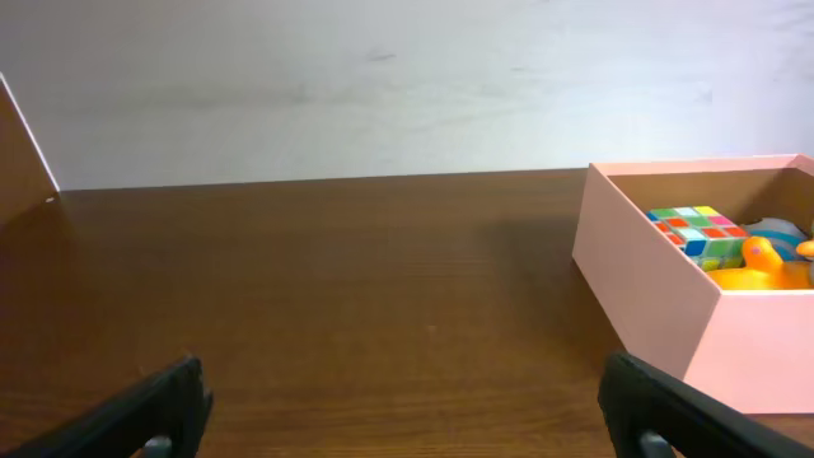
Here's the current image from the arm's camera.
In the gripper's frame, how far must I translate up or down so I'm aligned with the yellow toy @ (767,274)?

Down 3.1 inches

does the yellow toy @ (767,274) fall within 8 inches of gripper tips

No

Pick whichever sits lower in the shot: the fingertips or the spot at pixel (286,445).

The spot at pixel (286,445)

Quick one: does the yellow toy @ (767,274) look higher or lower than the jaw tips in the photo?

Higher

